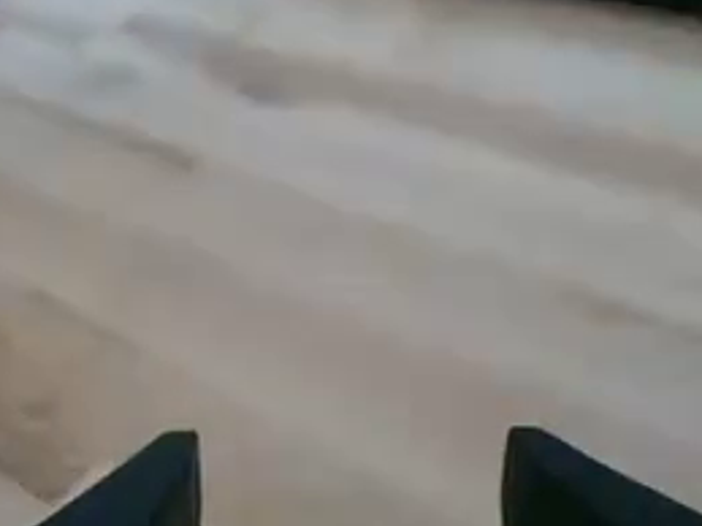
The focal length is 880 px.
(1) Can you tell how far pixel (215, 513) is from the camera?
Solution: 22.9 cm.
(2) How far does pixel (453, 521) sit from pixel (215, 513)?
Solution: 6.3 cm.
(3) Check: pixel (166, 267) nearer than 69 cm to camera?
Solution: Yes.
